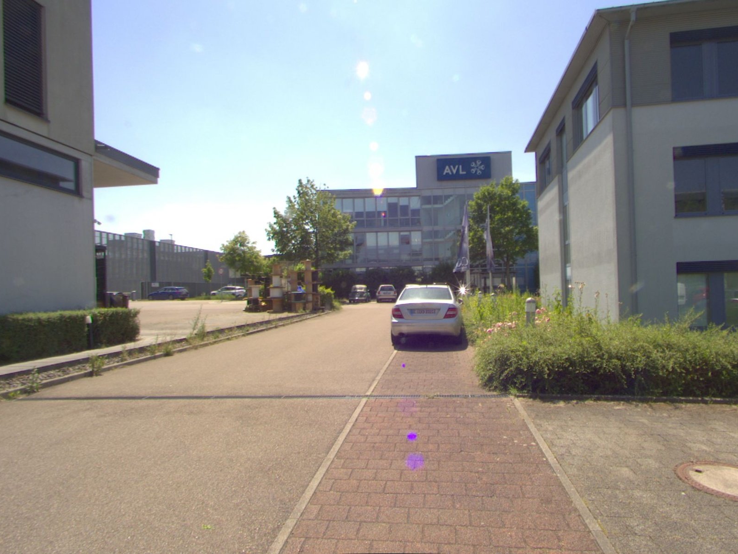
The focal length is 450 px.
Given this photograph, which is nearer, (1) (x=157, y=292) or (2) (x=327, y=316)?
(2) (x=327, y=316)

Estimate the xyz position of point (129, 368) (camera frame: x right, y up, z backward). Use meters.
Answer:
(-4.64, -1.71, -8.99)

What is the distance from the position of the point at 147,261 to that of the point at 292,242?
144ft

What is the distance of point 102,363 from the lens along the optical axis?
8.57m

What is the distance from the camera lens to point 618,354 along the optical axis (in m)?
5.74

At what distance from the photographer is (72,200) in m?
11.8

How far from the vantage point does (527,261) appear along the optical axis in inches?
1843

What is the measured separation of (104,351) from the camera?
9.71 meters

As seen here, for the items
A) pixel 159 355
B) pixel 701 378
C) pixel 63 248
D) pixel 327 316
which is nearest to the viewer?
pixel 701 378

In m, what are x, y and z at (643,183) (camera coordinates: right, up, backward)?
(8.00, 2.62, -12.86)

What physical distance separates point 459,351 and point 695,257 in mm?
8004

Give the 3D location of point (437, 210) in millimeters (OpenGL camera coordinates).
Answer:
(7634, 7071, -50337)

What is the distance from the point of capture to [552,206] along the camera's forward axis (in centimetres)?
2204

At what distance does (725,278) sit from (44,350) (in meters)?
17.1

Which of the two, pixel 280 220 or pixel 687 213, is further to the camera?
pixel 280 220

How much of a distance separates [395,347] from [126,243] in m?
67.7

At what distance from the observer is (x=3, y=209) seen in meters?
9.95

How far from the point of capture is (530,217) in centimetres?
3898

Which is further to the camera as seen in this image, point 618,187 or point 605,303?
point 605,303

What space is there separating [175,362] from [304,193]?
105ft

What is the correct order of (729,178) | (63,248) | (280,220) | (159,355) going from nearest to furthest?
1. (159,355)
2. (63,248)
3. (729,178)
4. (280,220)

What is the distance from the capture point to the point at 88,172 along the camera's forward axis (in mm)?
12348

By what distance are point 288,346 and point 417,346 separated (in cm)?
326
